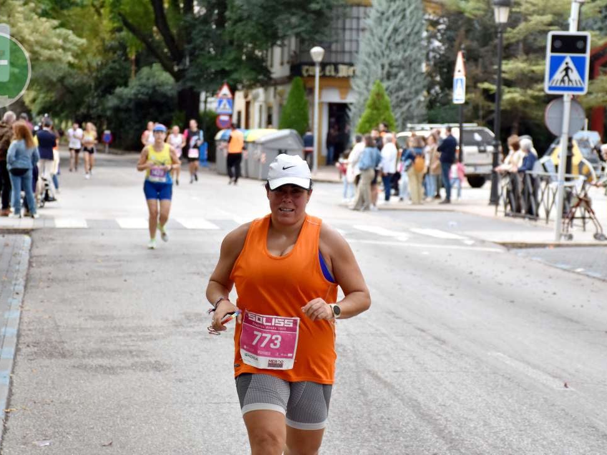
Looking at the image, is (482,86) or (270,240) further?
(482,86)

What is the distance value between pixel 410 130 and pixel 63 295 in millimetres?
31146

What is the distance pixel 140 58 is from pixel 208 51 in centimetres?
1813

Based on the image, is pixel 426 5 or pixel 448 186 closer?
pixel 448 186

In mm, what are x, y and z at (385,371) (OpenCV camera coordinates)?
(592, 1046, 8480)

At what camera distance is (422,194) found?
30533 mm

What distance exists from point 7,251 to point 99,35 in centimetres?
5174

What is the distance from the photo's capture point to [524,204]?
2415cm

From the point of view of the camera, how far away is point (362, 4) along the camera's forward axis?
5502cm

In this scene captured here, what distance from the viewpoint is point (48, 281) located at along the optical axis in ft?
43.8

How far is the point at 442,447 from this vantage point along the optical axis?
21.0 ft

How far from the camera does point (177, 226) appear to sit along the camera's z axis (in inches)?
812

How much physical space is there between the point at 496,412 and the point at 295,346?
9.69ft

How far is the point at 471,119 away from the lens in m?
51.9

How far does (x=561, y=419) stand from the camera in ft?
23.5

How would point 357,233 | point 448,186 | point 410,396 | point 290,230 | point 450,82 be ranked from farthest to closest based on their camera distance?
1. point 450,82
2. point 448,186
3. point 357,233
4. point 410,396
5. point 290,230

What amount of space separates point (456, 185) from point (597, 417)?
2619 centimetres

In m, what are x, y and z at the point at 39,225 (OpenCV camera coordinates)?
(-4.53, -0.03, 20.05)

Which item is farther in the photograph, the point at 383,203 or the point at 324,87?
the point at 324,87

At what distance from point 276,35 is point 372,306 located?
133 feet

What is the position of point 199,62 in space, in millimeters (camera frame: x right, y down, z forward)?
(-4600, -7285, 51663)

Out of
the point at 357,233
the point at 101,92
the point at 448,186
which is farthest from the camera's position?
the point at 101,92

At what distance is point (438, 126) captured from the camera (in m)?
35.6
